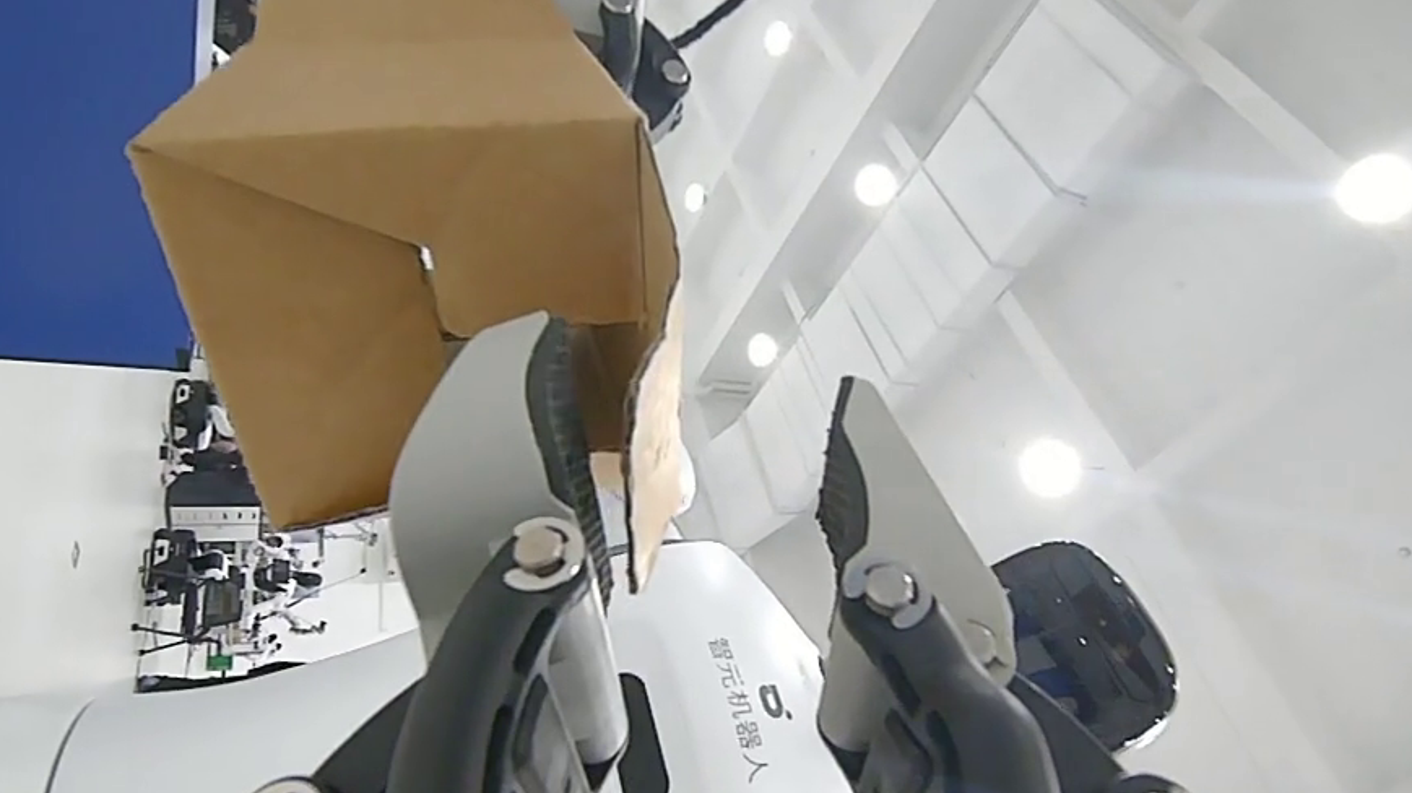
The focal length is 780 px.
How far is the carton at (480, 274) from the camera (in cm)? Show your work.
Physical size ~ 8.6 cm
Endpoints: (178, 286), (676, 267)
Size in pixels = sqrt((676 - 178)**2 + (286 - 267)**2) = 498 px
Distance from the camera = focal length * physical size / size in pixels = 780 * 8.6 / 498 = 13.5 cm
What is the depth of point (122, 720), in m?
0.377
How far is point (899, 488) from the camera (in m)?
0.107
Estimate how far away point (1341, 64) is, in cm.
404.7
